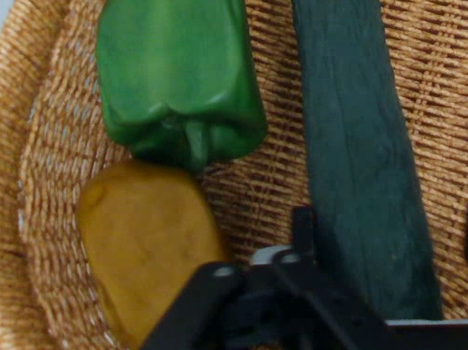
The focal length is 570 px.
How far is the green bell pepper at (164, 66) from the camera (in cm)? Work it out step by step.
Physical span ≈ 6.0 cm
Opposite edges: (98, 79), (250, 51)
Span in the image = √((250 - 98)² + (79 - 51)²) = 155 px
Distance from the camera = focal length × physical span / span in the image = 570 × 6.0 / 155 = 22.1 cm
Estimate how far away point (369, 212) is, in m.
0.177
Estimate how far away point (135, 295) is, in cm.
21.0
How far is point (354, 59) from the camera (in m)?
0.190
